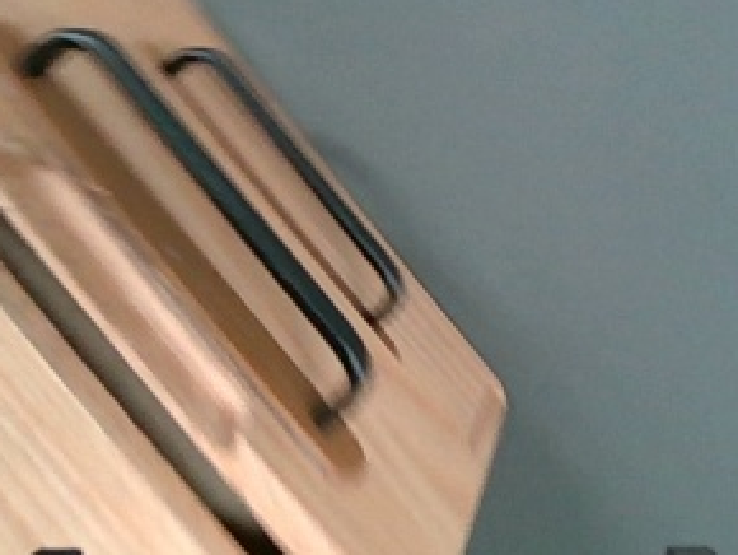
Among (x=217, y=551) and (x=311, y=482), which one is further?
(x=311, y=482)

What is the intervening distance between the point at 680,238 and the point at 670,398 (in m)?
0.104

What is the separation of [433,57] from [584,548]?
1.101 feet

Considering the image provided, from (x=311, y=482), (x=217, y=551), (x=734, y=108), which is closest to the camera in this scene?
(x=217, y=551)

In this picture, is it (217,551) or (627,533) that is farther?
(627,533)

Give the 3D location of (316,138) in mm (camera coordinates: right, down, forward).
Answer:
(-32, -88, 618)

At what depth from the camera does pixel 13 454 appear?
281 mm

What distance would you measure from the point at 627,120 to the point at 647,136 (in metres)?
0.015

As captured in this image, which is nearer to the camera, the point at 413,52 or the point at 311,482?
the point at 311,482

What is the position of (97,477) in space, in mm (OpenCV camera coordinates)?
(-74, 54, 275)

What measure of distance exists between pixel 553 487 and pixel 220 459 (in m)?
0.409

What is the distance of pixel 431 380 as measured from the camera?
0.490 metres

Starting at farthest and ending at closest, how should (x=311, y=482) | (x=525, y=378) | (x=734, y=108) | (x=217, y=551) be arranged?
(x=525, y=378) → (x=734, y=108) → (x=311, y=482) → (x=217, y=551)

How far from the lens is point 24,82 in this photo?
31.8cm

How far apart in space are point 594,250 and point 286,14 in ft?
0.784

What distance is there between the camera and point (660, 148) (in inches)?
22.51

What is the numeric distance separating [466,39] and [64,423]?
38.4 centimetres

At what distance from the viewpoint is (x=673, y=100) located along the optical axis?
56.3 cm

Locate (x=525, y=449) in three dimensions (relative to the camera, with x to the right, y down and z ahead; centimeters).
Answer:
(10.3, 11.2, 64.1)

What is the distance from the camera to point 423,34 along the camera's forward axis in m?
0.586

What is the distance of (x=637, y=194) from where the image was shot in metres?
0.582

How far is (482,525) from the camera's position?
0.662 metres

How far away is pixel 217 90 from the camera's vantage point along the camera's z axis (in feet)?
1.565
